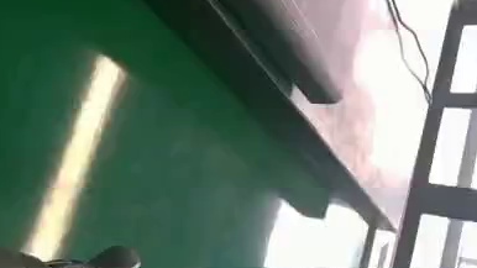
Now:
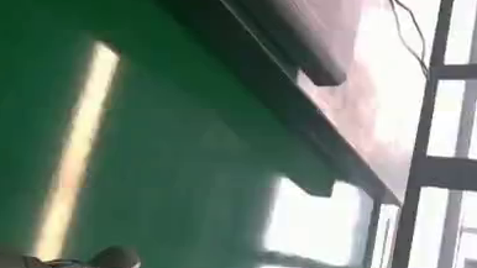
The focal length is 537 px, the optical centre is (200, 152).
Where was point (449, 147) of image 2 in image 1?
[451, 176]
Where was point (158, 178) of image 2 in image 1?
[144, 188]
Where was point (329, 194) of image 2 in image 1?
[323, 216]
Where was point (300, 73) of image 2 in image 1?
[295, 89]
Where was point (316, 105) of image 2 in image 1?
[311, 123]
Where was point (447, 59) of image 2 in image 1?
[453, 87]
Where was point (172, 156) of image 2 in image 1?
[159, 166]
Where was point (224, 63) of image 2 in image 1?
[219, 75]
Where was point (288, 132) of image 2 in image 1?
[283, 150]
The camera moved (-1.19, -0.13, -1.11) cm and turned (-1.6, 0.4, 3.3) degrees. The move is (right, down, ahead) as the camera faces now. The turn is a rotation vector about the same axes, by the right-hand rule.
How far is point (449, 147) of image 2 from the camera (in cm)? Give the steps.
Match in image 1: (451, 176)
Lens distortion: small
With the camera's turn undone = (451, 176) rotated by (1.6, -0.4, -3.3) degrees = (447, 147)
Parallax in x = 447 - 449 = -2 px, too small to triangulate
Depth ≈ 263.7 cm
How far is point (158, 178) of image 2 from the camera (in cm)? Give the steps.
Match in image 1: (144, 188)
Lens distortion: small
With the camera's turn undone = (144, 188) rotated by (1.6, -0.4, -3.3) degrees = (142, 176)
Parallax in x = 142 - 158 = -16 px
Pixels from centre = 142 - 200 = -58 px
Depth = (focal length × move right - pixels from centre × move ahead) / parallax = (537 × (-1.19) - (-58) × (-1.11)) / (-16) = (-639.03 - 64.38) / (-16) = -703.41 / (-16) = 44.0 cm
